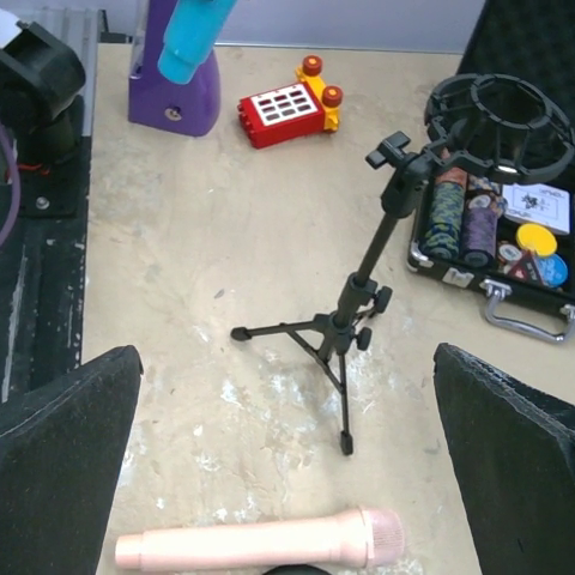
Prompt: Looking at the gripper, is the small tripod seen at 334,324 off to its left or its right?
Response: right

Prompt: How far apart sideways are the gripper tips and the peach-pink microphone seen at 352,538, and in what direction in centimeters?
Response: right by 5.3

Prompt: I need the approach-axis distance from the fingertips to the peach-pink microphone seen at 352,538. Answer in centimeters. Digits only.
Response: 6.2

